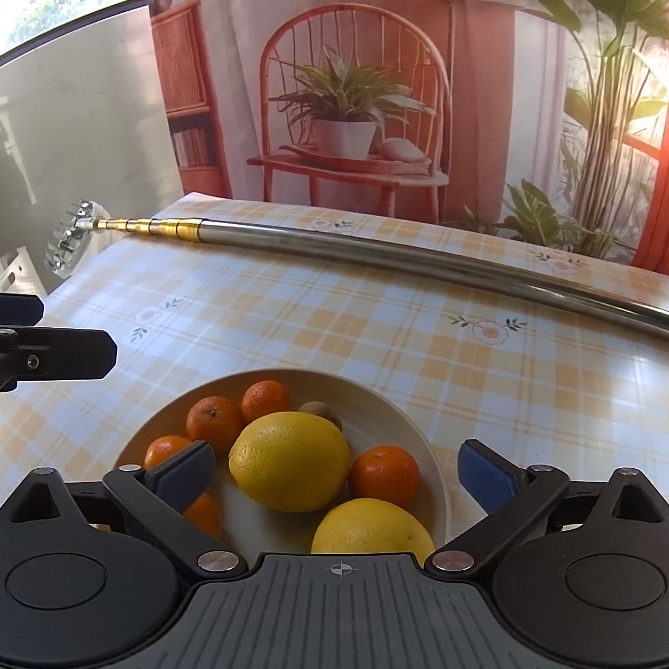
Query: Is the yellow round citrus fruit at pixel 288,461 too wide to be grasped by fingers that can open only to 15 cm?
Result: Nope
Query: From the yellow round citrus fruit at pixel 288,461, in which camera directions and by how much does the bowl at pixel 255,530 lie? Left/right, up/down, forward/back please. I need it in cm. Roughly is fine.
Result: 2 cm left, then 5 cm down, then 2 cm forward
